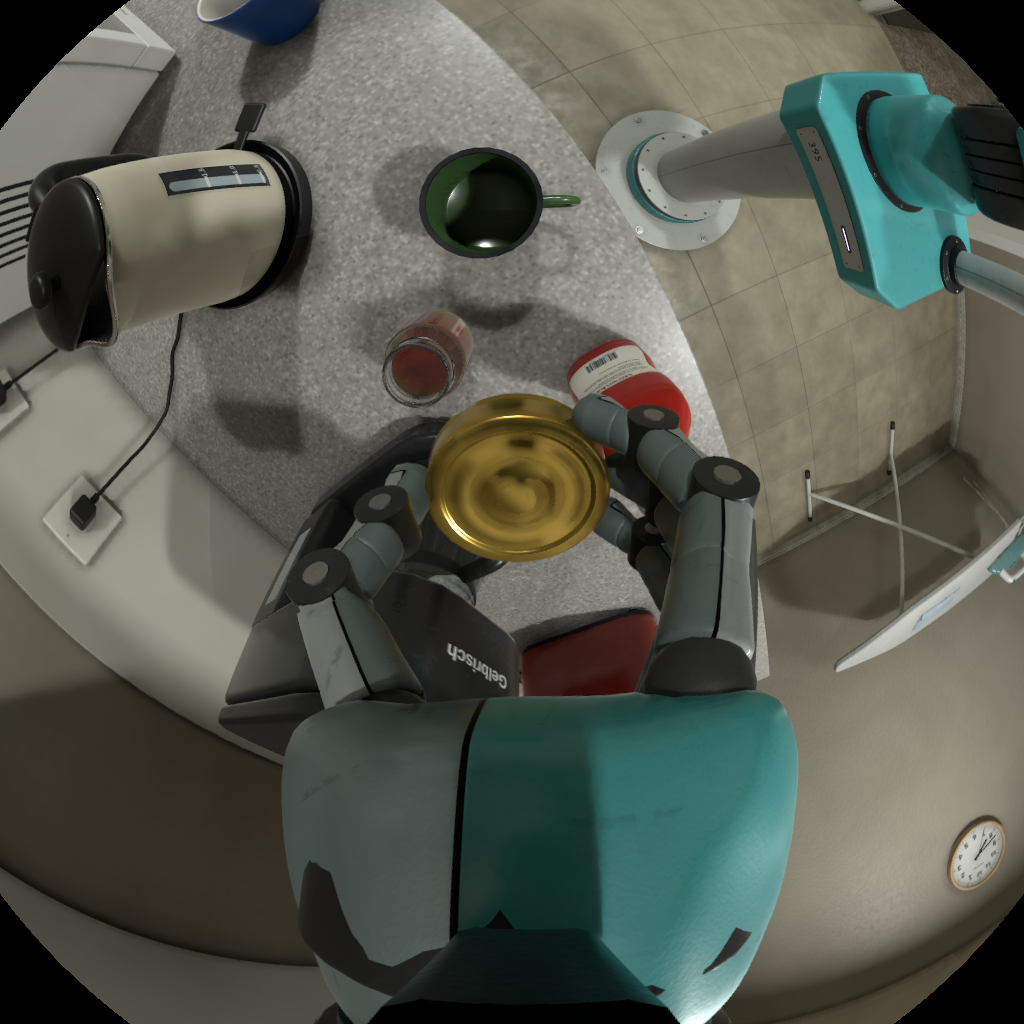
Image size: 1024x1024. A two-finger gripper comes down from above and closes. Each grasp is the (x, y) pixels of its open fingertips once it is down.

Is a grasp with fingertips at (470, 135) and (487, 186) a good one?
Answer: Yes

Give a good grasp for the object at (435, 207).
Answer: [[509, 184], [537, 163]]

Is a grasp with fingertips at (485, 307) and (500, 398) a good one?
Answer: No

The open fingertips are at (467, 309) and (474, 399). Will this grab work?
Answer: No

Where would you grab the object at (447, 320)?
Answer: [[379, 372], [473, 336]]

